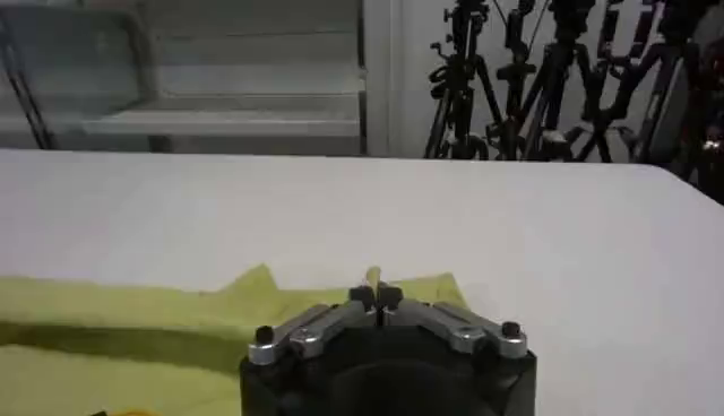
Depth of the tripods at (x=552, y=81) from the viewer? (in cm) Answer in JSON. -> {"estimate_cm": 100}
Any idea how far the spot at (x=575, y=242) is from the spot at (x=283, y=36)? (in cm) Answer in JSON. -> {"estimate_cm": 124}
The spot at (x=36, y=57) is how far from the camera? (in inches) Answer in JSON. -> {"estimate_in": 41}
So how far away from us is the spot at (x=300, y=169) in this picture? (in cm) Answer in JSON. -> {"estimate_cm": 54}
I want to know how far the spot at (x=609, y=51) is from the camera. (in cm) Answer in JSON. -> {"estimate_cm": 104}
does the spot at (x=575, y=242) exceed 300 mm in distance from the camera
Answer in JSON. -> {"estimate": true}
